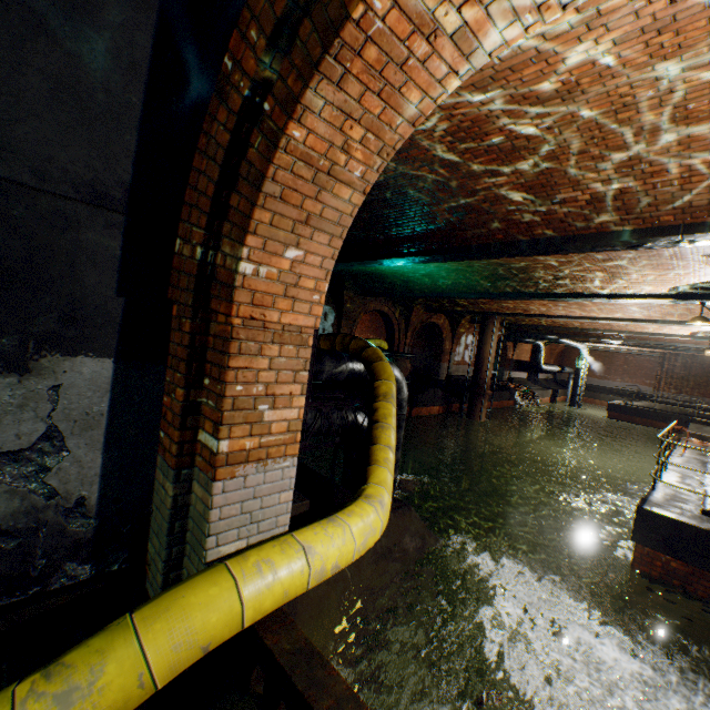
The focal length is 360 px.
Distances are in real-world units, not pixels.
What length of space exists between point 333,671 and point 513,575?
13767 millimetres

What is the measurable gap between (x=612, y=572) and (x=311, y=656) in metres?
15.7

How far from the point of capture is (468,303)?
16406 mm

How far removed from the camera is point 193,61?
2033 mm

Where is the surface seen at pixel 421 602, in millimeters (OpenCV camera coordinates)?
(650, 2443, 3498)

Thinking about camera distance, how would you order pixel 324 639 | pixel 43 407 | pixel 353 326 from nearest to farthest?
pixel 43 407, pixel 324 639, pixel 353 326

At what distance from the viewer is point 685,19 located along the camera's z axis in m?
2.24

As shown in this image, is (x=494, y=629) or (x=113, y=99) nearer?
(x=113, y=99)

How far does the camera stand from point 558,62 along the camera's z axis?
268 cm

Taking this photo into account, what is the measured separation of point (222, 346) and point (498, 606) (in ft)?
41.9

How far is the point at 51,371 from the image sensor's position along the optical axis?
7.23ft

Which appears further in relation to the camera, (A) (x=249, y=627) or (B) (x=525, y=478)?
(B) (x=525, y=478)

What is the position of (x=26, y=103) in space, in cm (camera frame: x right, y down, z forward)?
(-168, -128, 181)

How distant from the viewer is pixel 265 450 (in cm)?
256

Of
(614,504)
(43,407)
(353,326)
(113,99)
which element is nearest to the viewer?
(113,99)

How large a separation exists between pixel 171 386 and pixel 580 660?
38.7ft

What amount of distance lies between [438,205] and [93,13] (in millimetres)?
4802

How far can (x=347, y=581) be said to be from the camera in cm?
349

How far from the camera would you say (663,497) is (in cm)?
736

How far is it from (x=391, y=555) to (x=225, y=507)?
239 cm

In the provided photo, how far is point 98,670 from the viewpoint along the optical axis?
1.69 m

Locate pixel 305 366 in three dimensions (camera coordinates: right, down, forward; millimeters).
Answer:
(-376, 89, 2705)
